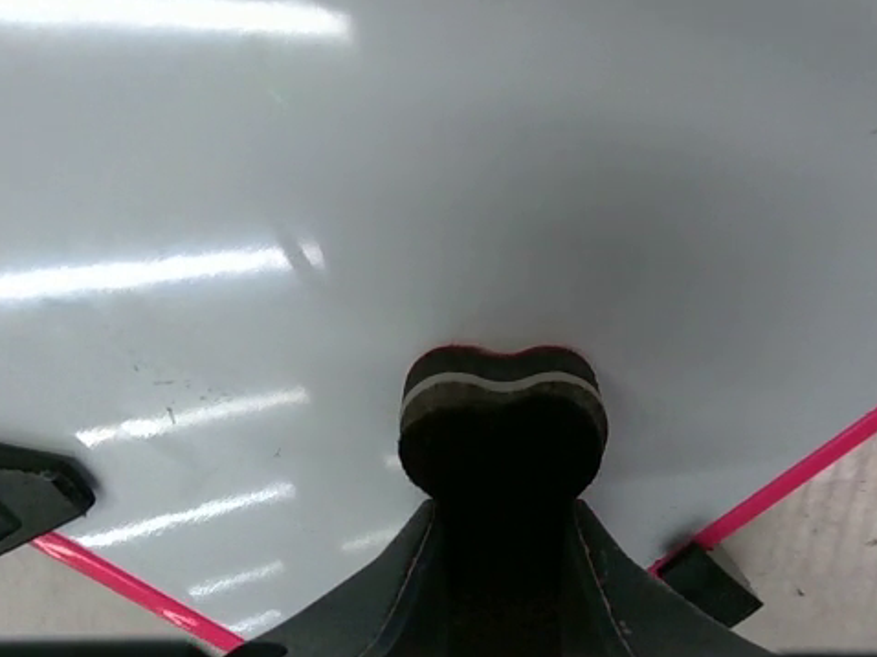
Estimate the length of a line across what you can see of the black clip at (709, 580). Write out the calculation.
Actual size ≈ 2.3 cm
Endpoints: (680, 551), (746, 618)
Size in pixels = sqrt((746 - 680)^2 + (618 - 551)^2) = 94 px
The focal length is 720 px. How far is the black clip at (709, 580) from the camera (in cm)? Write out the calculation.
Distance from the camera = focal length * actual size / size in pixels = 720 * 2.3 / 94 = 17.6 cm
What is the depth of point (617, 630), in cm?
8.3
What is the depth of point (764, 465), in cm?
17.8
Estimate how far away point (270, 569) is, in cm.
17.9
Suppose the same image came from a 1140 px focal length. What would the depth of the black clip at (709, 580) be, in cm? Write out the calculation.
Distance from the camera = focal length * actual size / size in pixels = 1140 * 2.3 / 94 = 27.9 cm
